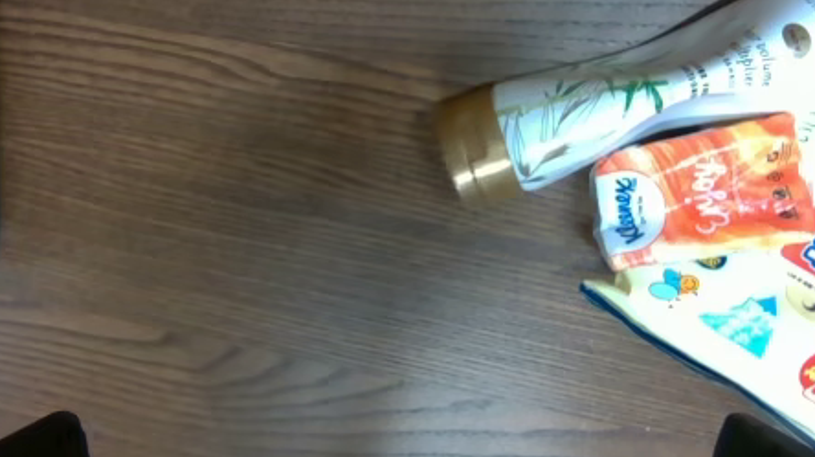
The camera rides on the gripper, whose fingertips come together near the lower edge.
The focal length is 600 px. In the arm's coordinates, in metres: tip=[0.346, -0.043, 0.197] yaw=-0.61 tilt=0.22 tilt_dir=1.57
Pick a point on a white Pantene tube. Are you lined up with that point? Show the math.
White Pantene tube: at (784, 52)
Where the gripper would land: (441, 191)
Gap right in the image ≈ 0.118 m
Gap up in the image ≈ 0.065 m
Image right, in the arm's axes = (cos(yaw), sin(yaw)) = (cos(-0.61), sin(-0.61)) = (0.820, -0.573)
Image up, in the arm's axes = (-sin(yaw), cos(yaw)) = (0.573, 0.820)
Move = gap right × image right + gap up × image up = 0.118 × (0.820, -0.573) + 0.065 × (0.573, 0.820) = (0.134, -0.014) m
Target = tip + move = (0.346, -0.043) + (0.134, -0.014) = (0.480, -0.057) m
Length of the move = √(0.134² + (-0.014)²) = 0.135 m
Lined up (within 0.02 m)? 0.135 ≥ 0.02, so no
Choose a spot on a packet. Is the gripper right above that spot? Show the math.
Packet: at (703, 195)
Where the gripper would land: (441, 191)
Gap right in the image ≈ 0.105 m
Gap up in the image ≈ 0.011 m
Image right, in the arm's axes = (cos(yaw), sin(yaw)) = (cos(-0.61), sin(-0.61)) = (0.820, -0.573)
Image up, in the arm's axes = (-sin(yaw), cos(yaw)) = (0.573, 0.820)
Move = gap right × image right + gap up × image up = 0.105 × (0.820, -0.573) + 0.011 × (0.573, 0.820) = (0.092, -0.051) m
Target = tip + move = (0.346, -0.043) + (0.092, -0.051) = (0.438, -0.094) m
Length of the move = √(0.092² + (-0.051)²) = 0.105 m
Lined up (within 0.02 m)? 0.105 ≥ 0.02, so no
